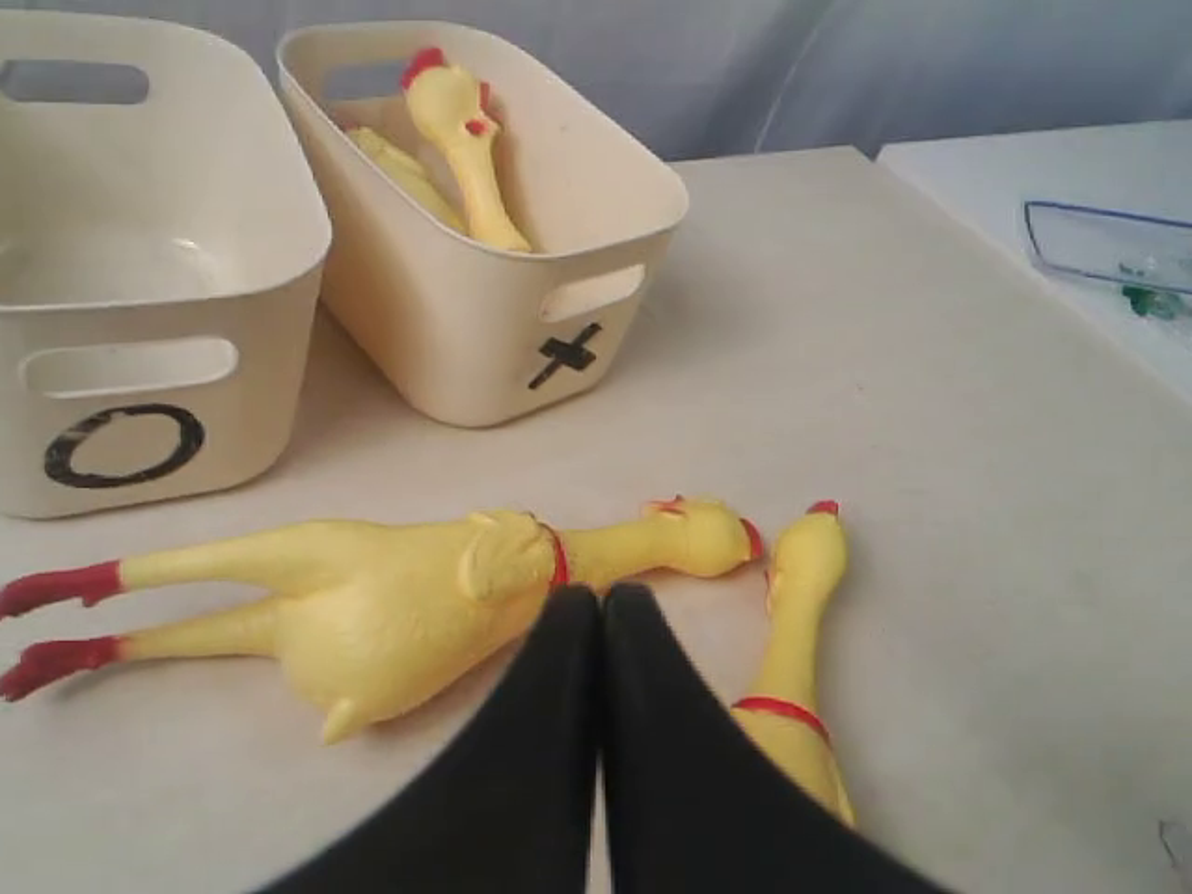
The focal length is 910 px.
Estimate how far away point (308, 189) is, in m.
0.448
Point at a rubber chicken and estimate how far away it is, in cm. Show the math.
Location: (379, 613)
Edge pixels: (374, 523), (387, 718)
Apparent size = √((387 - 374)² + (718 - 523)²) = 195 px
Real size ≈ 7.9 cm
Distance from the camera = focal length × real size / apparent size = 910 × 7.9 / 195 = 36.9 cm
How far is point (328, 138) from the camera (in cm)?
49.8
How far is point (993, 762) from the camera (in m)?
0.488
